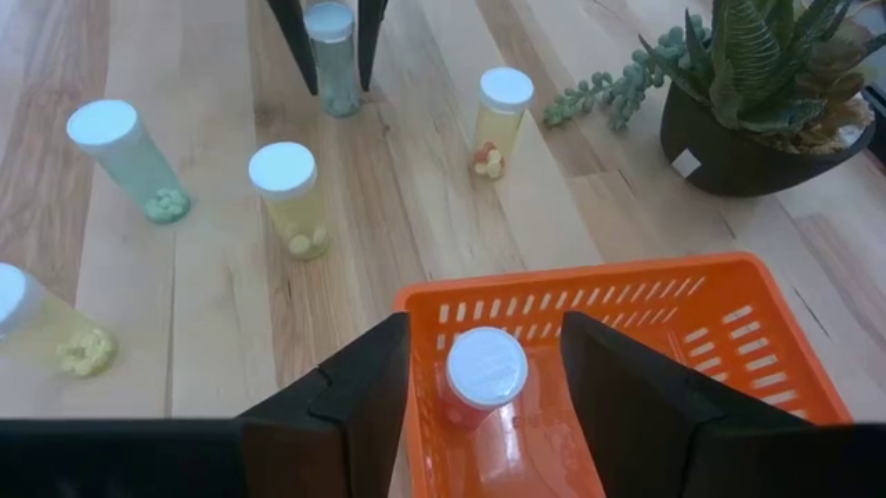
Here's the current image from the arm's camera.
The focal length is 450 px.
Would pushing the bottle located at (105, 126) toward the gripper mean moving it leftward in the camera's view?

no

When the gripper slides sideways to push the bottle located at (105, 126), which side of the gripper trails, right or left, from the camera's view?

right

